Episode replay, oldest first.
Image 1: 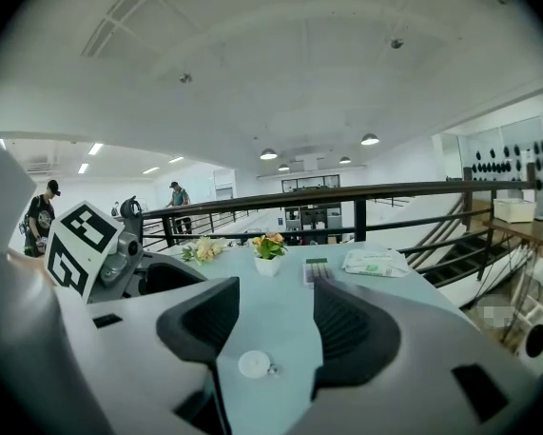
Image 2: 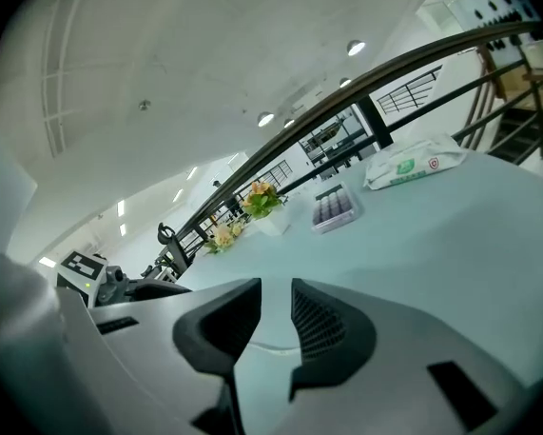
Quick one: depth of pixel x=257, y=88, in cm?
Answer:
337.3 centimeters
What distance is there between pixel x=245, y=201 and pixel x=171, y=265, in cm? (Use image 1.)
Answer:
66.9 centimeters
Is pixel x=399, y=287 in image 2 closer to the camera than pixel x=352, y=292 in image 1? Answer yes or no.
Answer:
no
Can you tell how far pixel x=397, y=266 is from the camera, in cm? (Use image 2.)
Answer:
12.0 centimeters
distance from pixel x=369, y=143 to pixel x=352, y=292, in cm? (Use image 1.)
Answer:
480.1 centimeters
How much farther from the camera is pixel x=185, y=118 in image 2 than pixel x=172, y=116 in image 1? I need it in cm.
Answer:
34.5 centimeters
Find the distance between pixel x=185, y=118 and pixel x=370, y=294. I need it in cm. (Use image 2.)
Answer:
386.7 centimeters
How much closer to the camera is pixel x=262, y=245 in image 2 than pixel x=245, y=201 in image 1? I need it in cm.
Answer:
42.6 centimeters
